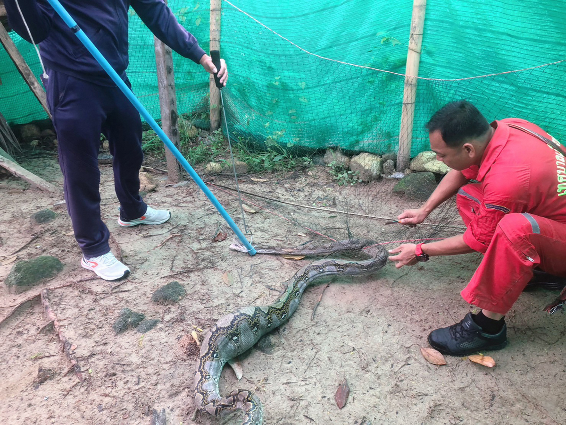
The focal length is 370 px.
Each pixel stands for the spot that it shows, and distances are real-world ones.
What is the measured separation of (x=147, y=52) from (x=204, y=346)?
4.93 metres

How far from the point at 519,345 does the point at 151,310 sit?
2828 mm

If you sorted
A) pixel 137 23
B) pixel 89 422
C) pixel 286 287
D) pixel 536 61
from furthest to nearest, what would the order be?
pixel 137 23, pixel 536 61, pixel 286 287, pixel 89 422

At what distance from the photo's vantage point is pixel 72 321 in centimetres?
285

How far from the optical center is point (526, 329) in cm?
278

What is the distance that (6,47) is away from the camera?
4.84 metres

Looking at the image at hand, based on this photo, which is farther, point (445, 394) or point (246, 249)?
point (246, 249)

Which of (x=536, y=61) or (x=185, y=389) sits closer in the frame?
(x=185, y=389)

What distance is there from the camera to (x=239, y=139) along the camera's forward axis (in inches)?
232

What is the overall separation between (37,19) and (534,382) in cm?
410

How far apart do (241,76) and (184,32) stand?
225cm

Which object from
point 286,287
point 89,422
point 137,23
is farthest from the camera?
point 137,23

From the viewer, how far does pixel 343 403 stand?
7.55 feet

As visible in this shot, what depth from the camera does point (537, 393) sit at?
2332 mm

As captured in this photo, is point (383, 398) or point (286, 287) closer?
point (383, 398)

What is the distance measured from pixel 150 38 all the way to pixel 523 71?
5090 millimetres

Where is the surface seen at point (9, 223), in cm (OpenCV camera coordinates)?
(-310, 13, 414)

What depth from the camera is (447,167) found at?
466 centimetres

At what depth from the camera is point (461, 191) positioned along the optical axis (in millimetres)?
3016

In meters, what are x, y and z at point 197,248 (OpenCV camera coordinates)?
(-0.90, 0.37, 3.83)

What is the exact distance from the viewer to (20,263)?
3.24m

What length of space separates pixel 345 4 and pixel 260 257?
3450 millimetres

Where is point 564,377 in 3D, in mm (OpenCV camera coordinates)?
(1870, 1091, 2422)
